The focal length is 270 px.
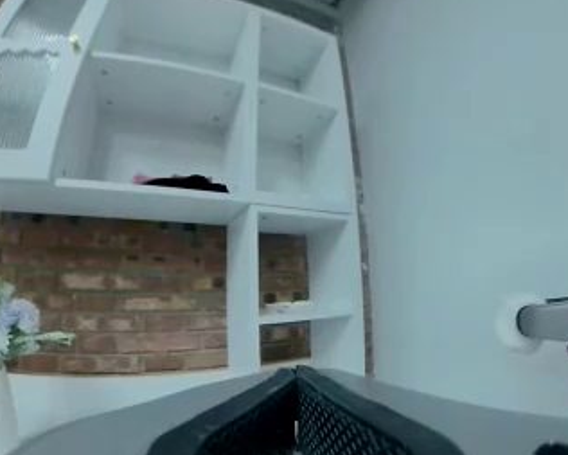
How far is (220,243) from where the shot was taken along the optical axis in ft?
2.711

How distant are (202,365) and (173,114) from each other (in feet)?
2.452

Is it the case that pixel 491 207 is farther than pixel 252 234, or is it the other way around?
pixel 491 207

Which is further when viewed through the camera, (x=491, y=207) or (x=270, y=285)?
(x=270, y=285)

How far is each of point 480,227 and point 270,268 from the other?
0.646 meters

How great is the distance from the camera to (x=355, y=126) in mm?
1195

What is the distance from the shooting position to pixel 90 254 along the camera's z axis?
661mm

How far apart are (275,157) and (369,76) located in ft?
2.105

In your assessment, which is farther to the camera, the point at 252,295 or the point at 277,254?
the point at 277,254

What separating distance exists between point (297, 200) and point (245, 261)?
18.6 cm

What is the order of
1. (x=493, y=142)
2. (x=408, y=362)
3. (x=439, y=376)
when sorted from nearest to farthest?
(x=493, y=142)
(x=439, y=376)
(x=408, y=362)

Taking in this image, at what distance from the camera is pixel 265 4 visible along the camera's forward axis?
1.136 m

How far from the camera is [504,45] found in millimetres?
569

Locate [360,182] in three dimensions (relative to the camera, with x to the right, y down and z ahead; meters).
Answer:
(0.328, -0.194, 1.139)

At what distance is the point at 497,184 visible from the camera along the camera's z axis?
0.624 metres

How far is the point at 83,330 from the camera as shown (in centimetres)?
61.4

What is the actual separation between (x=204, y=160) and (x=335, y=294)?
1.789 feet

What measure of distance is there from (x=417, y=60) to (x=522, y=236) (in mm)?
722

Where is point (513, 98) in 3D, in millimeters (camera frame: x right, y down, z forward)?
(620, -355, 569)

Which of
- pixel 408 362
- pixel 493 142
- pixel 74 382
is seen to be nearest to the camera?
pixel 74 382

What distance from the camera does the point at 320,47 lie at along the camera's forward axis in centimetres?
84.7

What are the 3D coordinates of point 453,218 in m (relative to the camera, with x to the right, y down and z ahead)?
(0.514, -0.029, 0.747)

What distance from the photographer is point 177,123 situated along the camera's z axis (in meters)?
0.770
